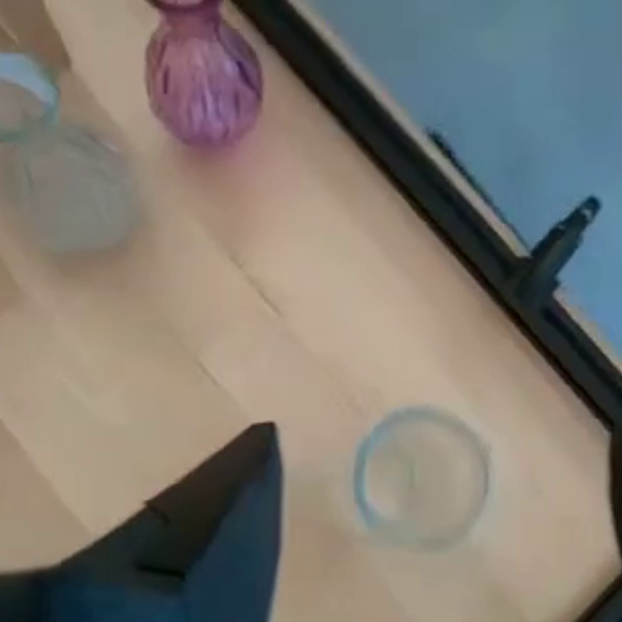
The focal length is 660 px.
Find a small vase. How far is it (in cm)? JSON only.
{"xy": [204, 64], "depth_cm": 30.7}
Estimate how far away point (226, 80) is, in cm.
31.5
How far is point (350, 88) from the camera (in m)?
0.380
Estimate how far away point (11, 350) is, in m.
0.336
